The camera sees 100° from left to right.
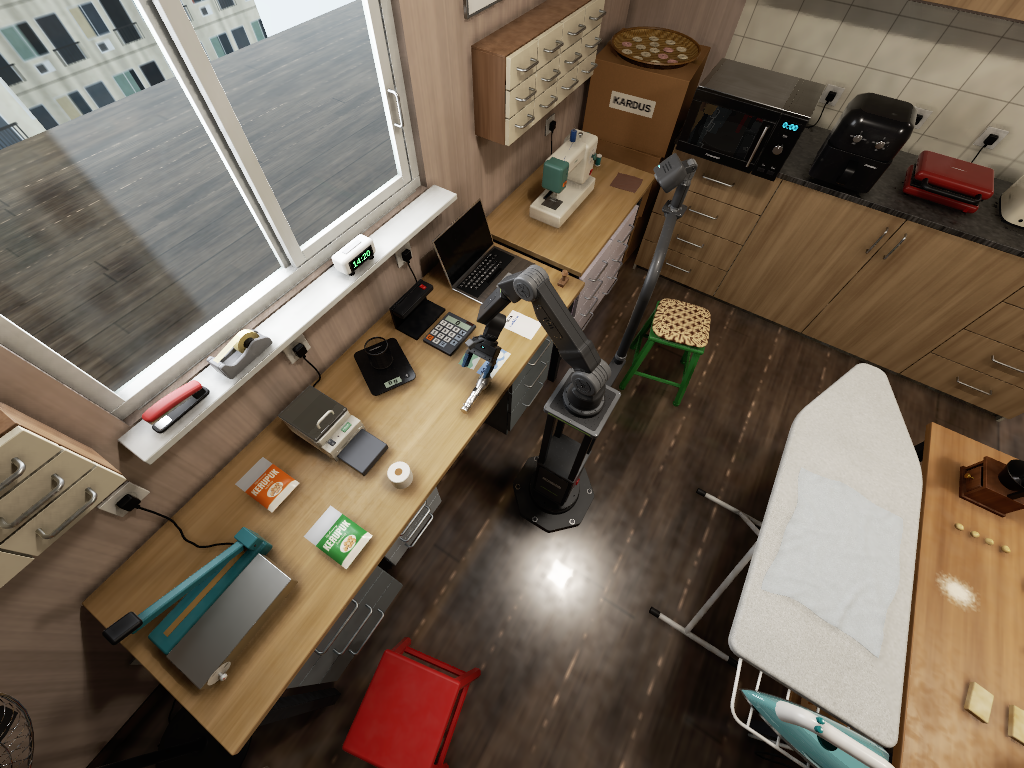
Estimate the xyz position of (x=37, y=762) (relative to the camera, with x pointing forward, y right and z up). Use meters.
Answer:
(1.307, -1.444, -1.152)

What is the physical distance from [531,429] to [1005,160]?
262.9 cm

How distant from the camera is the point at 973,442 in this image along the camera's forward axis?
1451mm

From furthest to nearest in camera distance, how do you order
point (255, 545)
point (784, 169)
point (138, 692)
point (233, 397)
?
point (784, 169), point (138, 692), point (233, 397), point (255, 545)

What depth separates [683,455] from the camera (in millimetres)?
2264

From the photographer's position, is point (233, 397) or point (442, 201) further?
point (442, 201)

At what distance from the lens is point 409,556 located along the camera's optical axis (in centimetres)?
196.0

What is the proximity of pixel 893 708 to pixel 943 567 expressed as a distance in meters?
0.488

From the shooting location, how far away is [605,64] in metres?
2.188

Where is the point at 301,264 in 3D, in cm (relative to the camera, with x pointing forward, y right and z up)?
(133.8, -65.6, 37.2)

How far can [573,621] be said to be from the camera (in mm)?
1838

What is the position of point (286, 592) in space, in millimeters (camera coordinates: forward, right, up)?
(1178, -619, -572)

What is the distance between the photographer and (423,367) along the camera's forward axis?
5.295ft

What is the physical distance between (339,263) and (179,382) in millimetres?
542

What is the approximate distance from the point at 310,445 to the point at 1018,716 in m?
2.026

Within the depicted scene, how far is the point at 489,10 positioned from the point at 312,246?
1026 mm

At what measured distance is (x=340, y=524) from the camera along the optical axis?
4.174 ft

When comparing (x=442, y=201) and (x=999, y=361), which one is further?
(x=999, y=361)

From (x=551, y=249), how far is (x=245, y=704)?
1.887 m

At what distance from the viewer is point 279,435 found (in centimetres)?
145.0

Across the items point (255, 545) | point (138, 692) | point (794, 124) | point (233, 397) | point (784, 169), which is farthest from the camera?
point (784, 169)

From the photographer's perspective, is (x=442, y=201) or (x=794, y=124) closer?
(x=442, y=201)

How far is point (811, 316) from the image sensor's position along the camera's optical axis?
2.544m
